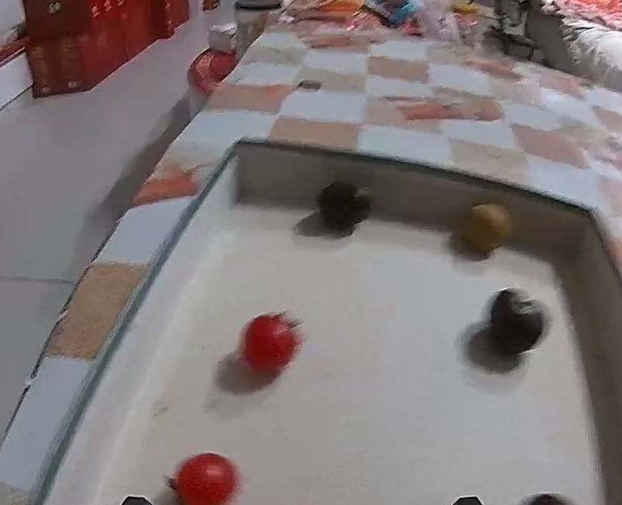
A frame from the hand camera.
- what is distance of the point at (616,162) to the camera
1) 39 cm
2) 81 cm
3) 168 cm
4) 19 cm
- 1
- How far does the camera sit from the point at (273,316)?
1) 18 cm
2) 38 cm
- 1
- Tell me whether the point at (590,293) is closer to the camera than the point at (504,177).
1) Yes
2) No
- 1
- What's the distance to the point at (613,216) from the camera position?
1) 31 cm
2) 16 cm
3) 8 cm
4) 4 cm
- 1
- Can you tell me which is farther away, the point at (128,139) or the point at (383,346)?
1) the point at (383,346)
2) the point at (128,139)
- 2
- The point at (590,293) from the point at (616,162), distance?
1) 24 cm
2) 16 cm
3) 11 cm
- 1
